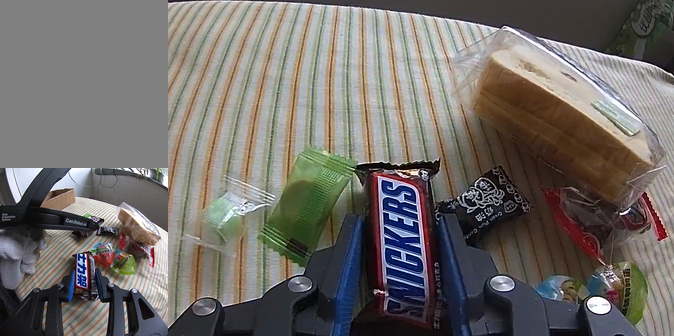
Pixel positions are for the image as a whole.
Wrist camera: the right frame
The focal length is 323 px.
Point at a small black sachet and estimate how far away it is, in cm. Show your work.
Location: (486, 205)
Endpoints: (469, 184), (496, 224)
Span in pixels = √((496 − 469)² + (224 − 184)²) = 48 px
True span ≈ 2.2 cm
Distance from the camera = focal length × true span ÷ span in pixels = 323 × 2.2 ÷ 48 = 14.8 cm
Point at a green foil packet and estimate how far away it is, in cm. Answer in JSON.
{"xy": [307, 205], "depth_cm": 11.9}
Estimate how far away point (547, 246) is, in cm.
14.5
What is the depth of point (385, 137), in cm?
16.2
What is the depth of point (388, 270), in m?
0.100
